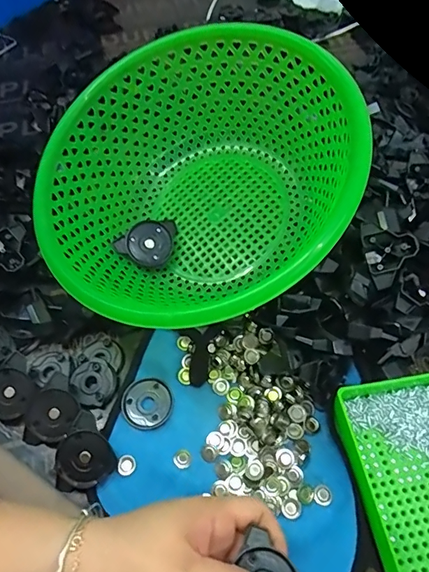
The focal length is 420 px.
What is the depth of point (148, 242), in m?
0.397
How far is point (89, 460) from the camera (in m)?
0.324
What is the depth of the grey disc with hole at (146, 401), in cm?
36.2
